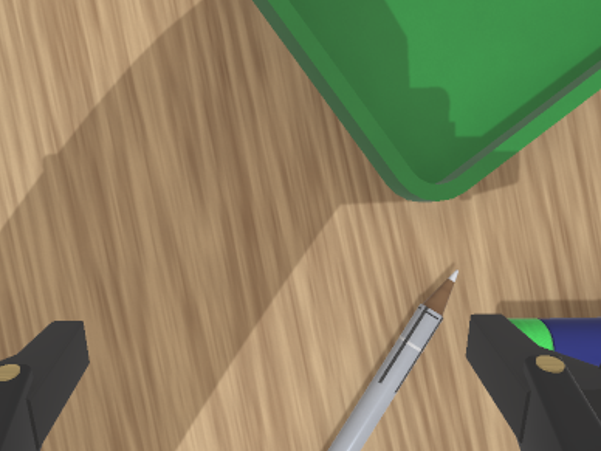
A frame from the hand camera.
Tell me the distance between the tray seen at [457, 31] and the pen seen at [389, 378].
=> From the tray seen at [457, 31] to the pen seen at [389, 378] it is 13.1 centimeters.
What distance separates the tray seen at [457, 31] from the camera?
=> The estimated depth of the tray seen at [457, 31] from the camera is 19.6 centimeters.
If I'm looking through this camera, how far away is point [166, 267]?
=> The camera sees point [166, 267] at a depth of 18.8 centimeters.
Can you tell how far point [467, 265] is from the camera?
=> Point [467, 265] appears at a camera distance of 20.1 centimeters.
If I drew a straight line from point [50, 137] to point [200, 234], how long would it be?
=> The estimated distance from point [200, 234] to point [50, 137] is 6.5 centimeters.
